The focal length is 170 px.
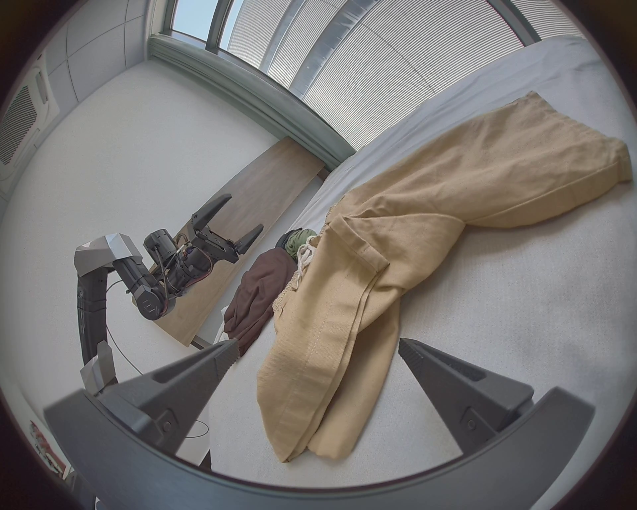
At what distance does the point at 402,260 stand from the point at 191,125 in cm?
156.7

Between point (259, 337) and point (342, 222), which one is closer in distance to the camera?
point (342, 222)

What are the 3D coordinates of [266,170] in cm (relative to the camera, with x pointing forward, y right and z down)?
(105.9, -34.3, -56.7)

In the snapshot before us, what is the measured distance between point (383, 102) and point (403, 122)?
38.2 cm

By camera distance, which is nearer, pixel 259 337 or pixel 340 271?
pixel 340 271

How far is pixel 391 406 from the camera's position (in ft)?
0.279

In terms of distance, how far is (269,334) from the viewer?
1.036 feet

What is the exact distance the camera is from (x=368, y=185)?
0.946ft

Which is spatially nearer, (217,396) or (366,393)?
(366,393)

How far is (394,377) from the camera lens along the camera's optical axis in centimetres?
9.9

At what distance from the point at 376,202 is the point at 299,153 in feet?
4.152

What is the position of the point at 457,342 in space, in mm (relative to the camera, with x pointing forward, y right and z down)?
(81, 87, 54)

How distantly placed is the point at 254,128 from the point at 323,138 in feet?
1.916

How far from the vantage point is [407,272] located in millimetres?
117

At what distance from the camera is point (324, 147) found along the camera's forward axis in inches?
44.84

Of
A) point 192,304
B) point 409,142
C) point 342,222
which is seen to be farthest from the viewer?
point 192,304

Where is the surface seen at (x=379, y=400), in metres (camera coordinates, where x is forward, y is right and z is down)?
(0.094, 0.043, 0.102)

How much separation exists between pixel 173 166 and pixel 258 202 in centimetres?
62.6

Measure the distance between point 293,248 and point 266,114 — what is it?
1.228 m

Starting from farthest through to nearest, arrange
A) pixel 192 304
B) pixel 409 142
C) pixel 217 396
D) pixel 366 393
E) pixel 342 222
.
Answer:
pixel 192 304, pixel 409 142, pixel 217 396, pixel 342 222, pixel 366 393

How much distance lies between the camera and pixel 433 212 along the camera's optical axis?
0.127 m

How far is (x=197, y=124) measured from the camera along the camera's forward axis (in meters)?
0.903

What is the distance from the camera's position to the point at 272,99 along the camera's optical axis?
0.916m
